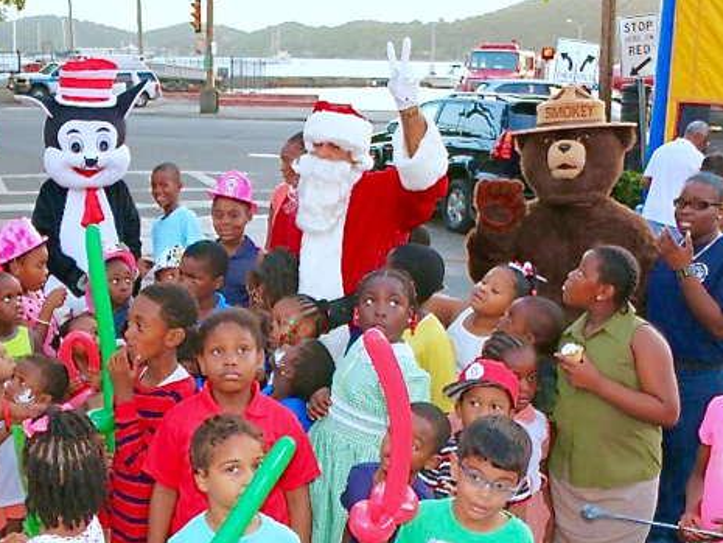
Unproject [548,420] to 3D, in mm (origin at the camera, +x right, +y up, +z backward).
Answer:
(712, -570, -3891)

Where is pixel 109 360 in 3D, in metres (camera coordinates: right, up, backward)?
(-0.81, -0.28, -3.24)

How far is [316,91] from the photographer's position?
163 feet

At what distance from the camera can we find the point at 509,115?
41.6ft

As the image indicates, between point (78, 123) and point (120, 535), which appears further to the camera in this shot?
point (78, 123)

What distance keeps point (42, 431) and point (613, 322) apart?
2.03 m

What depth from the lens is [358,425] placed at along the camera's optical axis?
3.52m

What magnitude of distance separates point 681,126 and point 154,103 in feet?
97.7

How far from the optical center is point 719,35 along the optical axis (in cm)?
945

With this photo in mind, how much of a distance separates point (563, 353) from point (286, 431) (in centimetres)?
110

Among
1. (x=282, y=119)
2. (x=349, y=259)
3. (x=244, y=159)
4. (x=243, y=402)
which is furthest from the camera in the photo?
(x=282, y=119)

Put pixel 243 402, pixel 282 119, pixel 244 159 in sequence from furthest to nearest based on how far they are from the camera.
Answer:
pixel 282 119 > pixel 244 159 > pixel 243 402

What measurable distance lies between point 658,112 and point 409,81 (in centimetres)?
691

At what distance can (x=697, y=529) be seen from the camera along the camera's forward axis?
11.1 feet

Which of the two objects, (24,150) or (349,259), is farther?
(24,150)

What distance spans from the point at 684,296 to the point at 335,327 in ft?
4.91

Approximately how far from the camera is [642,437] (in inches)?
147

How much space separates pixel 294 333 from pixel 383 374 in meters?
1.95

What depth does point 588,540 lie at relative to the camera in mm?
3848

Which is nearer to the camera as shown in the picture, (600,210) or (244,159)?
(600,210)

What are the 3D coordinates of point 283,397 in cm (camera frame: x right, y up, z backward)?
(-30, -49, -392)

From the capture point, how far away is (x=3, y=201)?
13.6m

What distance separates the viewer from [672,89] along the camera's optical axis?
1001 centimetres
